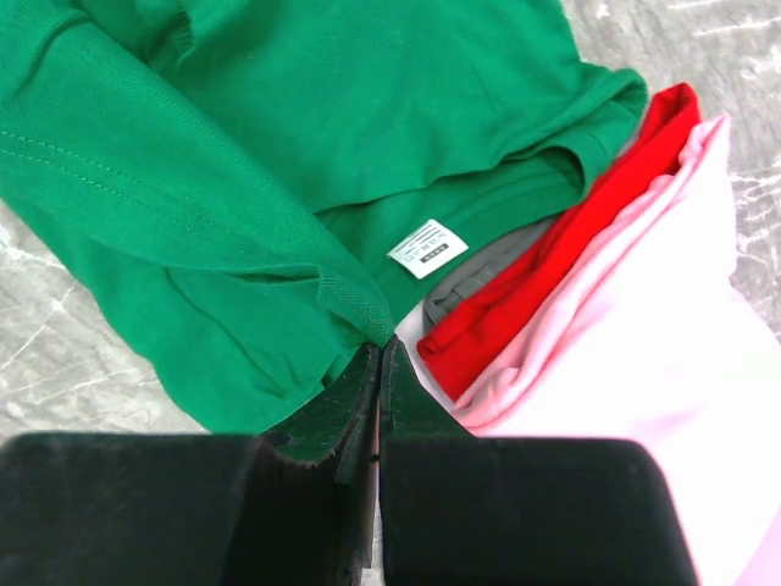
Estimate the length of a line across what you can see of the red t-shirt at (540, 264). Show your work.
Real size ≈ 19.4 cm
Opposite edges: (434, 376), (697, 100)
Size in the image = √((697 − 434)² + (376 − 100)²) = 381 px
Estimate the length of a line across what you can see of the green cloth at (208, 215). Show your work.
Real size ≈ 23.7 cm
Opposite edges: (20, 215), (548, 215)
Size in the image = 548 − 20 = 528 px
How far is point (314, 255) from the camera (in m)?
0.15
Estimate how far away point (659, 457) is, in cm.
24.6
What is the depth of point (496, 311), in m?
0.21
